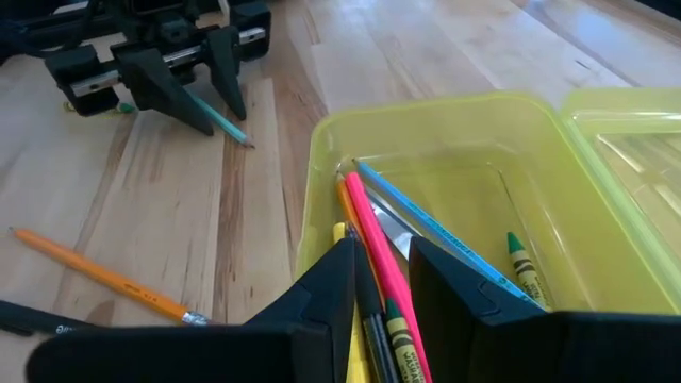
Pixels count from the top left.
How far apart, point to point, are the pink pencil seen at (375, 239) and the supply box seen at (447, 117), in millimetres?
96 millimetres
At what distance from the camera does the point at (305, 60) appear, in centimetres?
35.1 centimetres
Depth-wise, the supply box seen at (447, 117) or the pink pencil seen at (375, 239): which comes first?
the pink pencil
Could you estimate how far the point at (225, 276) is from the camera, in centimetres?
19.5 centimetres
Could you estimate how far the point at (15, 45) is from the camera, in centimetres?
45.6 centimetres
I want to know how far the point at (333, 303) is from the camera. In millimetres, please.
65 millimetres
